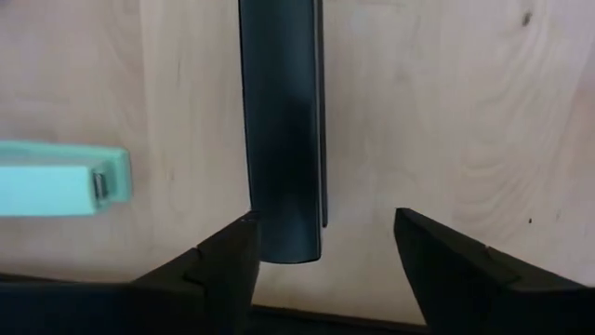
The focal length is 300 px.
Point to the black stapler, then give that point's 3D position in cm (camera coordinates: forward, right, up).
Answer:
(282,121), at (12.1, -0.7, 1.9)

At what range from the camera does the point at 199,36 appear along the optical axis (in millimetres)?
165

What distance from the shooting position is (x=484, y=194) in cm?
17.6

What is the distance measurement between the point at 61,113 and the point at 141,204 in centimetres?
7.3

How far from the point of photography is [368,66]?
0.532 feet

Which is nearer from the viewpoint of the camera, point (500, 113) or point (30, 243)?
point (500, 113)

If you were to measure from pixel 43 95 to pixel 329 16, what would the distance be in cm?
17.7

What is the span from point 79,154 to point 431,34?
8.42 inches

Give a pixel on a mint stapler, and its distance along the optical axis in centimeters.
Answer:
[63,179], 15.6 centimeters

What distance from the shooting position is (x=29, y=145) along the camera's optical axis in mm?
190

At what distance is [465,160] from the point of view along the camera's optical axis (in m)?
0.17

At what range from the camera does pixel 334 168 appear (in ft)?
0.59

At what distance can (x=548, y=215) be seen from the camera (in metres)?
0.18

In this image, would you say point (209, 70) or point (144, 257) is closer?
point (209, 70)

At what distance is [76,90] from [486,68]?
234 millimetres

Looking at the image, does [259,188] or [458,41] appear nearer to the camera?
[259,188]

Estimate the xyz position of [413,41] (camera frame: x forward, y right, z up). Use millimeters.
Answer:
(157, 60, 67)

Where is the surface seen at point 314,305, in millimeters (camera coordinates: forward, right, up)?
(207, 11, -94)

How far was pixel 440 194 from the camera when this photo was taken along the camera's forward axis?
178mm
